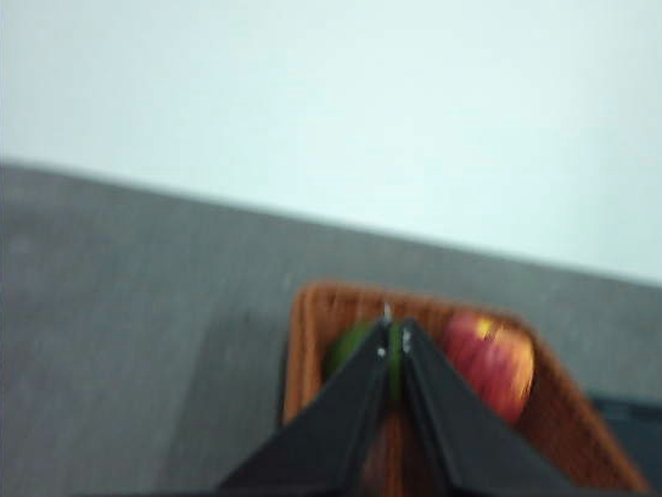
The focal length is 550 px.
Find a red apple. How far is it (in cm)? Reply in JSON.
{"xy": [491, 353], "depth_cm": 36.8}
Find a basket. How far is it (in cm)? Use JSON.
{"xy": [559, 423], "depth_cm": 36.5}
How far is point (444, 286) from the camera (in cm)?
65.6
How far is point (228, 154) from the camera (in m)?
0.719
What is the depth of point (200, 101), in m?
0.691
